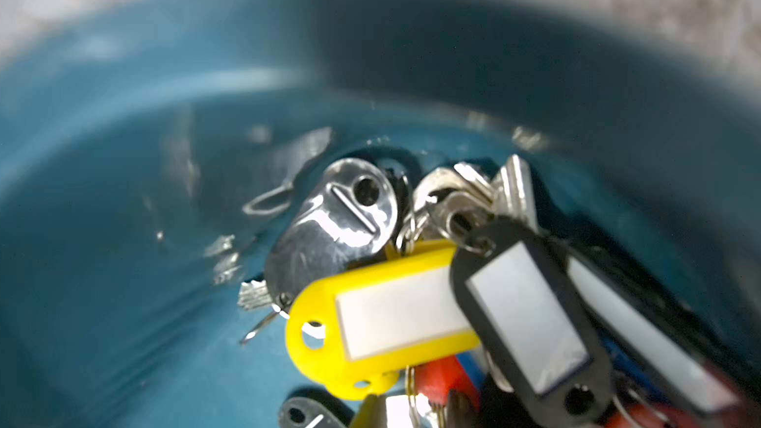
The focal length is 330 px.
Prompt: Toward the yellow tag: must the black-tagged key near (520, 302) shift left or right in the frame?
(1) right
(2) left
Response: 2

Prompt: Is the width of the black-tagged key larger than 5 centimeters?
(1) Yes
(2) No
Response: 2

